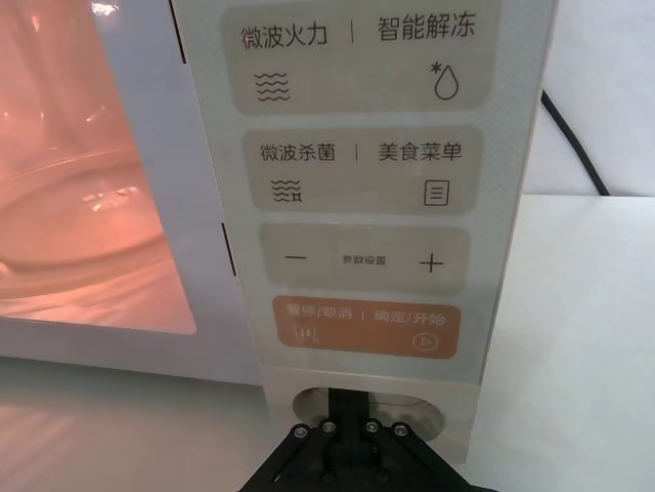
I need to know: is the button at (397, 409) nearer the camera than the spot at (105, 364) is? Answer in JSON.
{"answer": true}
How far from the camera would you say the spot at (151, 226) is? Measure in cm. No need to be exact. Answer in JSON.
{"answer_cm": 27}
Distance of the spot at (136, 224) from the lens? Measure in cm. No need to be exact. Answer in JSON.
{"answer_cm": 27}
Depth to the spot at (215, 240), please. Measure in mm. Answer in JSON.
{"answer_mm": 123}
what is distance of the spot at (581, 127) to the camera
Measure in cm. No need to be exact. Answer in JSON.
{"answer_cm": 35}
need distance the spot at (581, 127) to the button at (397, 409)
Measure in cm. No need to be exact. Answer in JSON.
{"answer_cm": 33}
